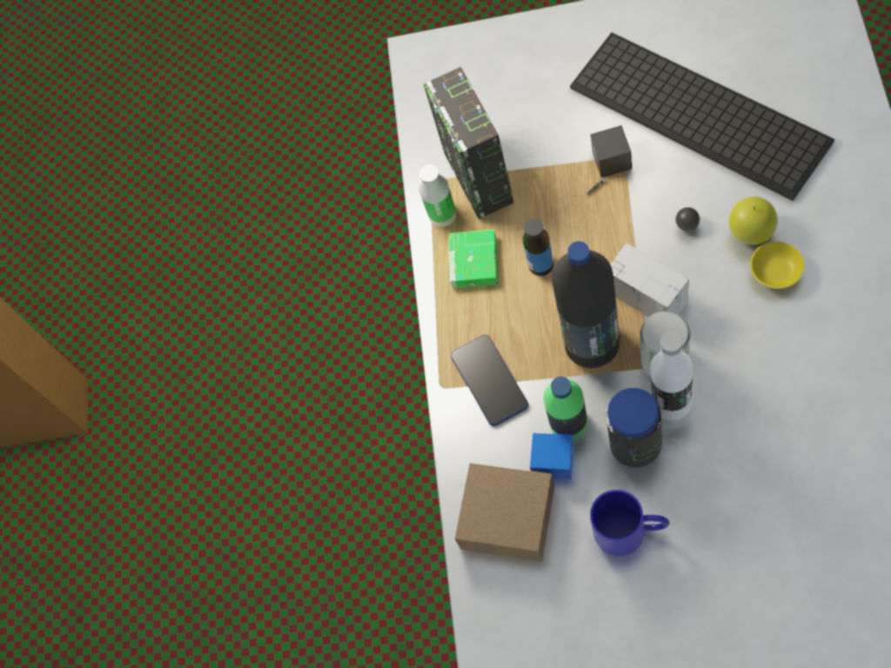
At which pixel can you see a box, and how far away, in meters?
(505, 511), 1.917 meters

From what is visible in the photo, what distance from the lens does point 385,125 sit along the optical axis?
3.211 metres

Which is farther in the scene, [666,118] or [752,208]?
[666,118]

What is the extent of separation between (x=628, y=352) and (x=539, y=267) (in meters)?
0.200

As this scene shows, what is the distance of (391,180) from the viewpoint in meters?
3.142

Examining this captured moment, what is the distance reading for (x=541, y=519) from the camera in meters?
1.904

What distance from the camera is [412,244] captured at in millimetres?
2195

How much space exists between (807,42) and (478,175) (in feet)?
2.079

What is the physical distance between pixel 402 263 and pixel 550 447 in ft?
3.819

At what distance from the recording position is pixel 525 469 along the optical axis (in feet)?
6.566

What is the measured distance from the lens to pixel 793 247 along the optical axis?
2.056 metres

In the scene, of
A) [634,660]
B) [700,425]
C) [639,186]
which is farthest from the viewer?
[639,186]

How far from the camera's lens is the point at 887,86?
3031 mm

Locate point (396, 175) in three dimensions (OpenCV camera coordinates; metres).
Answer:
(-0.118, -0.381, 3.147)

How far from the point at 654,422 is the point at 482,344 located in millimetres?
353

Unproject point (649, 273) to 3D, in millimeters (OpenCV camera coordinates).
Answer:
(314, -93, 2015)

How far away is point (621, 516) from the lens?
1.943 metres

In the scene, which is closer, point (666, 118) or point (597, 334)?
point (597, 334)

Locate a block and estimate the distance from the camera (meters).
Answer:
[552,454], 1.954 meters
